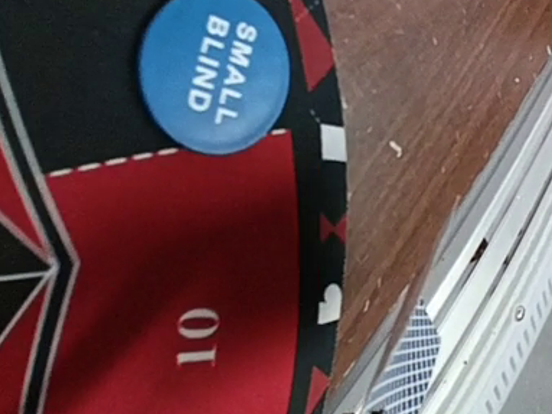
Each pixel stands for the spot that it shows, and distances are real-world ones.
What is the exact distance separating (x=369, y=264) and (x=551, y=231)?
178 millimetres

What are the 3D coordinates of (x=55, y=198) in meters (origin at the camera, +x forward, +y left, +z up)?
(0.114, 0.055, 0.002)

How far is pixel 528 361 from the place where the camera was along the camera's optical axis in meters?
0.289

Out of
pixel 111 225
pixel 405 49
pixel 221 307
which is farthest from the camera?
pixel 405 49

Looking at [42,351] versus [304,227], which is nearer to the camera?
[42,351]

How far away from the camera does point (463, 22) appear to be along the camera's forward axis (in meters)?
0.211

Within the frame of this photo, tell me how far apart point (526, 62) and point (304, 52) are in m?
0.177

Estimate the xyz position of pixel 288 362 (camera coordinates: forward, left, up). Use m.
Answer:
(0.164, -0.004, -0.054)

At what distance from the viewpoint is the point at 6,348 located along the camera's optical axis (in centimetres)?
10.8

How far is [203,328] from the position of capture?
0.143 meters

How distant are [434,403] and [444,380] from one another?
0.52 inches

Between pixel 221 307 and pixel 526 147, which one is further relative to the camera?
pixel 526 147

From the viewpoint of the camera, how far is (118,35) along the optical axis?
0.118m

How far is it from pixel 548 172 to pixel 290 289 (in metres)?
0.218

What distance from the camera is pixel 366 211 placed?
183mm

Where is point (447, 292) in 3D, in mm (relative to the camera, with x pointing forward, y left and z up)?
(223, -82, -42)

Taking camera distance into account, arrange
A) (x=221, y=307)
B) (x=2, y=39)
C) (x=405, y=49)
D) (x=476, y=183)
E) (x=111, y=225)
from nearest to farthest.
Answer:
(x=2, y=39)
(x=111, y=225)
(x=221, y=307)
(x=405, y=49)
(x=476, y=183)

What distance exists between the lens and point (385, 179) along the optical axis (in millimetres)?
188

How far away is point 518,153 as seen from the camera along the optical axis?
254mm

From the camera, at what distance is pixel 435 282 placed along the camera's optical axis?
21.6 centimetres

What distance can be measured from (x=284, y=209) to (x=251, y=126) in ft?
0.100

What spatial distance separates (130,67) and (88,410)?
0.094 m

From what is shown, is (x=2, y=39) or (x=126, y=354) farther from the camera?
(x=126, y=354)
